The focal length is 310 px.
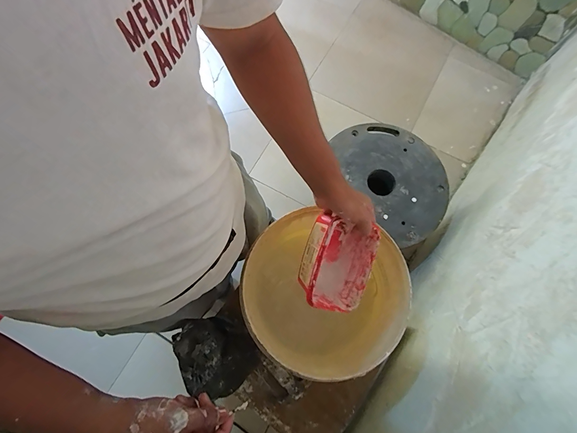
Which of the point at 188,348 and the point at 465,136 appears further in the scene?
the point at 465,136

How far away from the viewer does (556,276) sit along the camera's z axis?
532 millimetres

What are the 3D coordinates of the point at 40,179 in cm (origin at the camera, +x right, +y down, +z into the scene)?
(-14.0, -2.1, 17.5)

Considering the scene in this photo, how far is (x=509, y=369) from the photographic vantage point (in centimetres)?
49.0

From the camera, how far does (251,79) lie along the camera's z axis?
38.8cm

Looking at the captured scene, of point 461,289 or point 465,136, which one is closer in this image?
point 461,289

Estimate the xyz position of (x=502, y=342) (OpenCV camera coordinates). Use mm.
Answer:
(373, 220, 540)

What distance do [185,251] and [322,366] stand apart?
0.470 m

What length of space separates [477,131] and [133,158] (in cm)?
185.3

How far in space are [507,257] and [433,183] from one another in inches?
18.96

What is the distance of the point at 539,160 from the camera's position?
2.895ft

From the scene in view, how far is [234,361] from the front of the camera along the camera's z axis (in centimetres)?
72.2

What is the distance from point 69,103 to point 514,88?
2165 mm

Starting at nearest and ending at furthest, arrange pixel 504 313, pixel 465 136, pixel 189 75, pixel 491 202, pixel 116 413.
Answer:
pixel 189 75 → pixel 116 413 → pixel 504 313 → pixel 491 202 → pixel 465 136

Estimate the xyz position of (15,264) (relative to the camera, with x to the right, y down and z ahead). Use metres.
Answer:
(-0.174, 0.030, 0.197)

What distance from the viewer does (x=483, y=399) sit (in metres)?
0.493

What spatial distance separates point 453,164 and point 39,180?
1.745 m

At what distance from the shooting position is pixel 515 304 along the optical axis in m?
0.579

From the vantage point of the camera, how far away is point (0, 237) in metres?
0.177

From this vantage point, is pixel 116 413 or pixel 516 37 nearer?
pixel 116 413

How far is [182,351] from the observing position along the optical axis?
2.502 ft

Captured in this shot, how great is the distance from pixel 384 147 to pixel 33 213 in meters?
1.154

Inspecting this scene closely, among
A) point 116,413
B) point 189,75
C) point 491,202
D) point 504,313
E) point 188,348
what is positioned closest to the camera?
point 189,75
